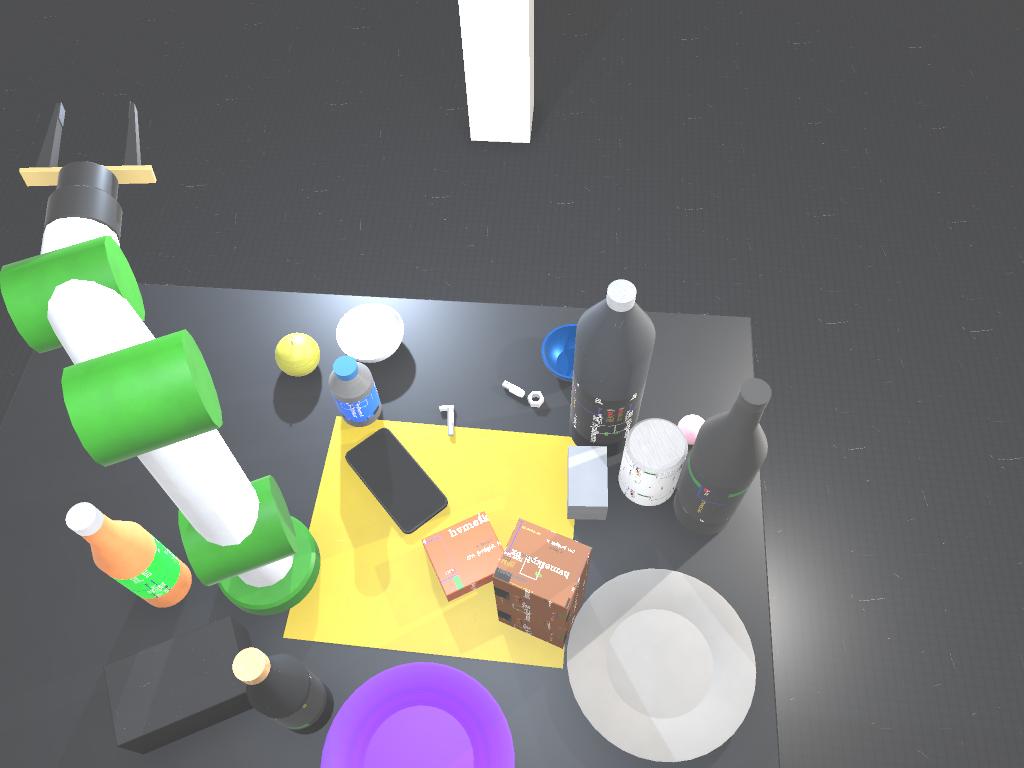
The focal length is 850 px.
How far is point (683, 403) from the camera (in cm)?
116.2
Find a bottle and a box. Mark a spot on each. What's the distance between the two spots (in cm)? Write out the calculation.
Bottle: pixel (610, 369), depth ≈ 92.9 cm
Box: pixel (177, 686), depth ≈ 92.3 cm
Difference across the image ≈ 58.4 cm
Depth difference = 92.9 − 92.3 = 0.6 cm
Straight-line distance = √(difference across the image² + depth difference²) = √(58.4² + 0.6²) = 58.4 cm
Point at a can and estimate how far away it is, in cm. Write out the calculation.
Position in the image: (652, 461)
Opposite edges: (623, 456), (681, 468)
Size in pixels = √((681 − 623)² + (468 − 456)²) = 59 px
True size ≈ 6.9 cm
Depth = focal length × true size ÷ size in pixels = 850 × 6.9 ÷ 59 = 99.4 cm
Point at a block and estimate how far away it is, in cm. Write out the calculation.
Position in the image: (587, 482)
Opposite edges: (587, 446), (587, 519)
Size in pixels = 519 − 446 = 73 px
True size ≈ 9.2 cm
Depth = focal length × true size ÷ size in pixels = 850 × 9.2 ÷ 73 = 107.1 cm
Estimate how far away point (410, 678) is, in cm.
97.7
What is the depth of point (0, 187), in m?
2.21
